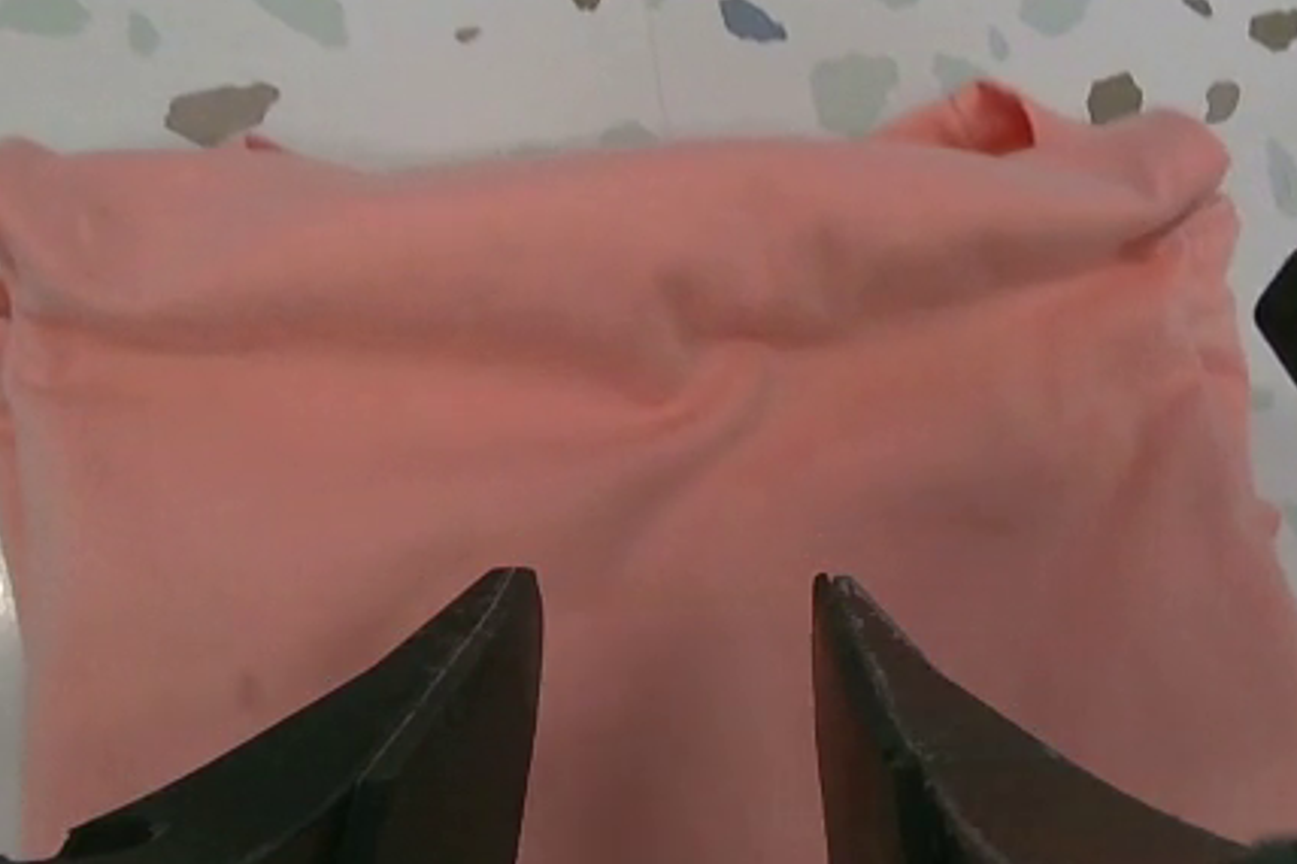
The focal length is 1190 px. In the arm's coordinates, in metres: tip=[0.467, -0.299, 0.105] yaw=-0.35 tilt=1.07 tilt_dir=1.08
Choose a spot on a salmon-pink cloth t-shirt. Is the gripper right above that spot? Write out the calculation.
Salmon-pink cloth t-shirt: pixel (689, 377)
Spot straight below the gripper: (596, 611)
Gap right in the picture ≈ 0.015 m
Gap up in the picture ≈ 0.042 m
Picture right, in the arm's axes = (cos(yaw), sin(yaw)) = (cos(-0.35), sin(-0.35)) = (0.939, -0.343)
Picture up, in the arm's axes = (-sin(yaw), cos(yaw)) = (0.343, 0.939)
Move = gap right × picture right + gap up × picture up = 0.015 × (0.939, -0.343) + 0.042 × (0.343, 0.939) = (0.028, 0.034) m
New position = tip + move = (0.467, -0.299) + (0.028, 0.034) = (0.495, -0.265) m
Distance to move = √(0.028² + 0.034²) = 0.044 m
Lined up (within 0.02 m)? 0.044 ≥ 0.02, so no
